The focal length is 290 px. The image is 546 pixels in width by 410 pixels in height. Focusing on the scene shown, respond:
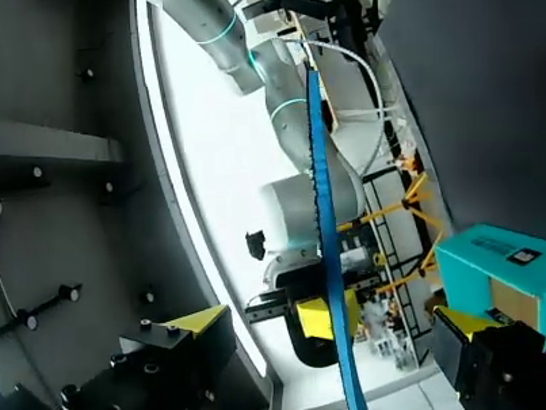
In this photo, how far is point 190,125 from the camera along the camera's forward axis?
131.44 inches

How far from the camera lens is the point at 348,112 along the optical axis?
8.954 feet

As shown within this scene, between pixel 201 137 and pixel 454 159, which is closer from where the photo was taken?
pixel 454 159

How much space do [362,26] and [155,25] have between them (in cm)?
305.5

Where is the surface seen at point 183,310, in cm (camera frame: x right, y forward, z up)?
(-110.7, 314.3, -122.2)

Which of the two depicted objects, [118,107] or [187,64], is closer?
[118,107]

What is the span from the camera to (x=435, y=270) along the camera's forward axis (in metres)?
2.609

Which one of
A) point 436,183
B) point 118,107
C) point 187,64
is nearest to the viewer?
point 436,183

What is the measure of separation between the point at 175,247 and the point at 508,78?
3243mm

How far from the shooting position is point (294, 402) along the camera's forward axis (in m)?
3.042

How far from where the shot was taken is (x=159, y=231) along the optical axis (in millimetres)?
3099

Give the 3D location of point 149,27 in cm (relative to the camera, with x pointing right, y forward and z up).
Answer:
(-173.7, 296.8, 222.7)

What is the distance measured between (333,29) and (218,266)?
2.861 meters

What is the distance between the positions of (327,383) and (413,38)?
379.0 cm

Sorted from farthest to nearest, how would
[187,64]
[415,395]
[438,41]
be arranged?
[187,64] > [415,395] > [438,41]

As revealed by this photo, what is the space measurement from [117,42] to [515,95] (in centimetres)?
413.2

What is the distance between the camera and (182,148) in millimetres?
3383

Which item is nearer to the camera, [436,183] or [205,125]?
[436,183]

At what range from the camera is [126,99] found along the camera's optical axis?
3.004 meters

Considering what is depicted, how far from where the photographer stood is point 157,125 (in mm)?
3009

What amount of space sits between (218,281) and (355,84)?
2.672 meters

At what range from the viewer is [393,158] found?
9.629ft

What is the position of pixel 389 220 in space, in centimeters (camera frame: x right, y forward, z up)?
(133.3, 309.7, -18.4)
